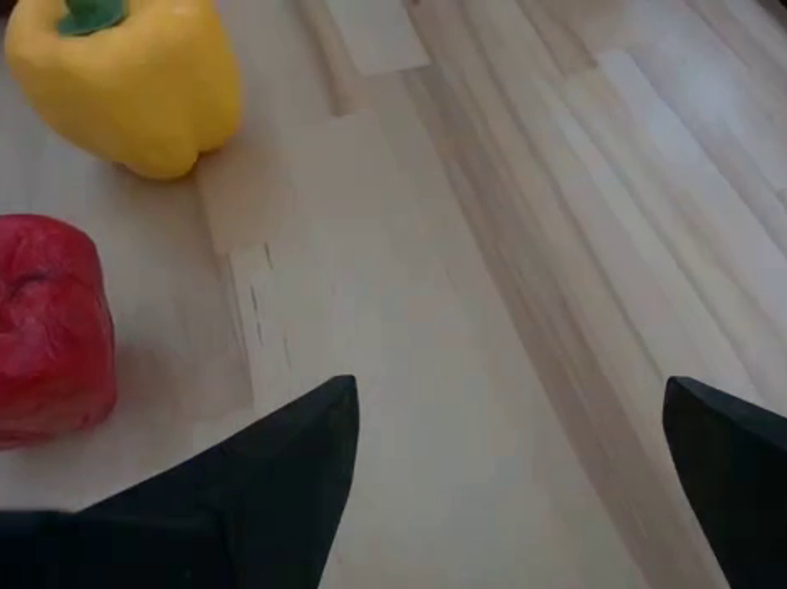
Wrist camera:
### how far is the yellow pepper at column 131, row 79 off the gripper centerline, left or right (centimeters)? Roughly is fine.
left by 13 cm

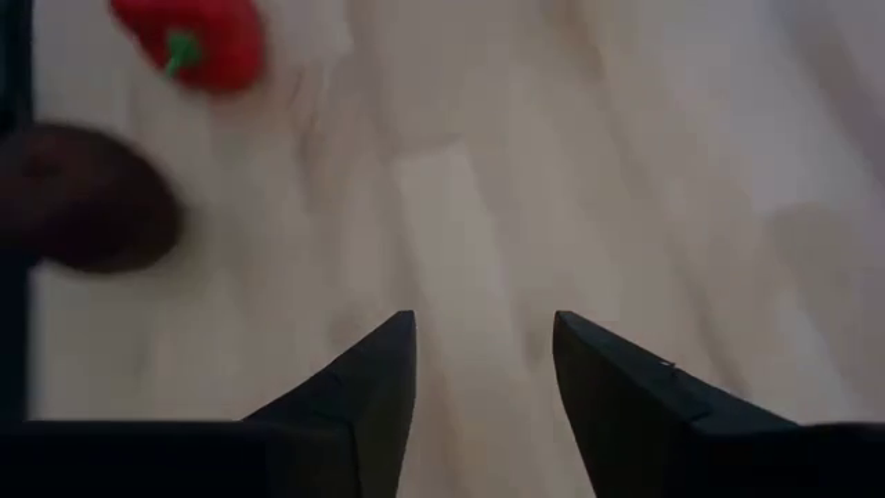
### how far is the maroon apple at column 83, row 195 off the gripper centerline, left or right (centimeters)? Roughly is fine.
left by 15 cm

